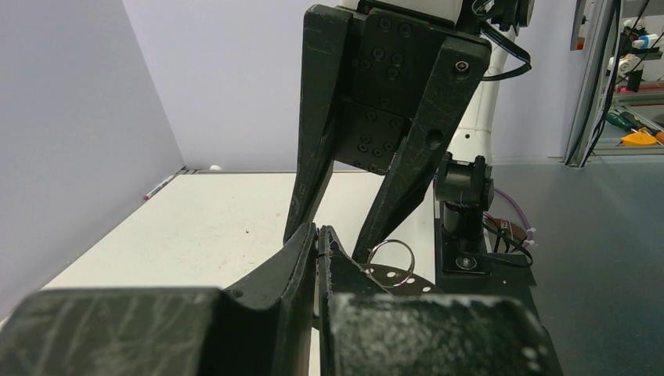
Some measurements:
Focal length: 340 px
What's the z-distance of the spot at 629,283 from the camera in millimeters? 464 mm
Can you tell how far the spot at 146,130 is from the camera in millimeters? 910 mm
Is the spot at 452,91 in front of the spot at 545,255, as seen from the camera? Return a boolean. true
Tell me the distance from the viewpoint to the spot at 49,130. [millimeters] 669 mm
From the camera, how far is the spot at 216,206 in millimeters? 799 mm
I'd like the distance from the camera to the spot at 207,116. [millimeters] 945 mm
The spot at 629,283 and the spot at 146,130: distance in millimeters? 1055 mm
